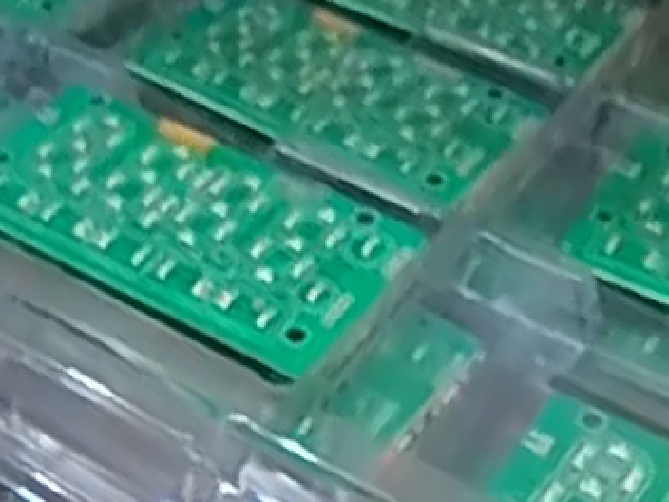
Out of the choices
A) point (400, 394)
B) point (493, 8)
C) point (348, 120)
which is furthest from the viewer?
point (493, 8)

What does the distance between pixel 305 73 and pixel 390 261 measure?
77 mm

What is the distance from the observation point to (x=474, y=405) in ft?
0.942

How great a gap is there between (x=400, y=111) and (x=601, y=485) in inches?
4.17

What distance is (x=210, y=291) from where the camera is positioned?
0.929ft

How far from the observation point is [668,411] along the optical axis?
0.980 ft

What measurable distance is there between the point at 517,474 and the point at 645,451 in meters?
0.025

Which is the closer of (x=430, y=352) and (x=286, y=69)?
(x=430, y=352)

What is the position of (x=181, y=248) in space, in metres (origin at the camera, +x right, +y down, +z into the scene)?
(-0.031, -0.001, 0.291)

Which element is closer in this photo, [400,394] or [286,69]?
[400,394]

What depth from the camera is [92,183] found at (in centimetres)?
30.5

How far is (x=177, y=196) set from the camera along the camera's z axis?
30.3cm

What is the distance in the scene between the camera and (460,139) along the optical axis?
0.332m

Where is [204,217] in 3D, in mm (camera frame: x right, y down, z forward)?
(-27, -7, 299)

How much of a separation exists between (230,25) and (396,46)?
1.66 inches

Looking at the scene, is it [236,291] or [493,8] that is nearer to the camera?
[236,291]

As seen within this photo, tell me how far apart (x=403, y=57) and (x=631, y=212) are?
7.0 centimetres

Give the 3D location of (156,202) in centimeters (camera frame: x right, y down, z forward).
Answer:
(-3.7, -1.0, 30.1)

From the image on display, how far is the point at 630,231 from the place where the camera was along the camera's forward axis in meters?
0.319

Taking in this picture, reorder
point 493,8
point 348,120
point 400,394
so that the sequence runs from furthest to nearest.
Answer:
point 493,8
point 348,120
point 400,394

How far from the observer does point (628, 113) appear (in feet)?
1.140

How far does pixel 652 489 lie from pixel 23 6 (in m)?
0.194

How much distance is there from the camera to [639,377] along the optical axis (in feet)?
0.998
